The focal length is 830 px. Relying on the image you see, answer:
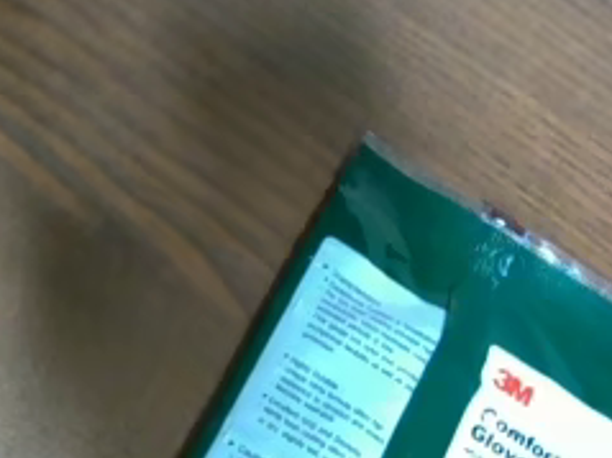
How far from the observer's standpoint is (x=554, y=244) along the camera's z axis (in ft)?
1.126

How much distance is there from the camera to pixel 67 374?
265 millimetres

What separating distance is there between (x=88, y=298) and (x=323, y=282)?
81 mm

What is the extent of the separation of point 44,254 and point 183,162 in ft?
0.197

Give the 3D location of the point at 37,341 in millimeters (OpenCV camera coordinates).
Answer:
(-89, 37, 264)

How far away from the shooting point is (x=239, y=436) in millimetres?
266

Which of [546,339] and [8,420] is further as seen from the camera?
[546,339]

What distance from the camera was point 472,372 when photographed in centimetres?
30.2

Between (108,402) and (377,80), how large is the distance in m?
0.161

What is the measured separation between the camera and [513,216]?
0.339 m

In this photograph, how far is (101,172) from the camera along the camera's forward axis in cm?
28.5

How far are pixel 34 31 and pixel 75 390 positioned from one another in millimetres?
129

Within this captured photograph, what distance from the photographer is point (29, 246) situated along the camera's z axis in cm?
27.0

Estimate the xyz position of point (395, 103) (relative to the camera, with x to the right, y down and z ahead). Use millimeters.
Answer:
(33, -48, 334)

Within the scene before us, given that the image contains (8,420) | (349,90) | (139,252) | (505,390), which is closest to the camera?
(8,420)

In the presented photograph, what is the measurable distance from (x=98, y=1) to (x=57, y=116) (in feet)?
0.160

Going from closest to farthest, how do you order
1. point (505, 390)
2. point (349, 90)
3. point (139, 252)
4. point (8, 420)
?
point (8, 420) → point (139, 252) → point (505, 390) → point (349, 90)

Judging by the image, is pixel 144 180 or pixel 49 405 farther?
pixel 144 180

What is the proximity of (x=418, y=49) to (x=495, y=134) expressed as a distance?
4.5cm

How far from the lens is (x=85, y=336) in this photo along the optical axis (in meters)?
0.270

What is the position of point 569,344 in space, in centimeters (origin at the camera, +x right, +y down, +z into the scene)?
(9.2, 4.2, 32.2)

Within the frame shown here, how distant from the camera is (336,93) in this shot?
326 millimetres

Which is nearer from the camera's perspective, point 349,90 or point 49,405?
point 49,405
